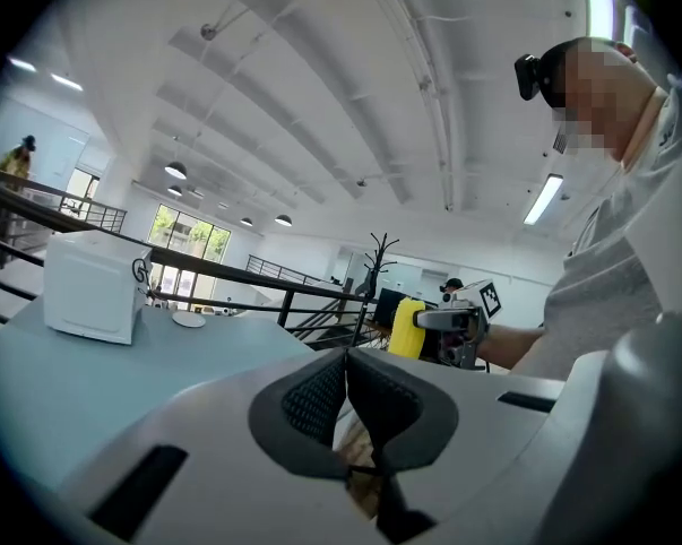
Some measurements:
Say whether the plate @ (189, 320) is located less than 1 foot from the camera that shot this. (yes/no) No
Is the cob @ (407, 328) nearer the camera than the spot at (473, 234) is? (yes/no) Yes
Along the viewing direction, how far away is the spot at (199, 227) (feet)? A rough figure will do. 19 feet
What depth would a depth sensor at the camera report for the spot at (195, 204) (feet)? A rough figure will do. 16 feet
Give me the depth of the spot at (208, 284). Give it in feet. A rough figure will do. 21 feet
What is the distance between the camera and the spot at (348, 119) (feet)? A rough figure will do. 7 feet
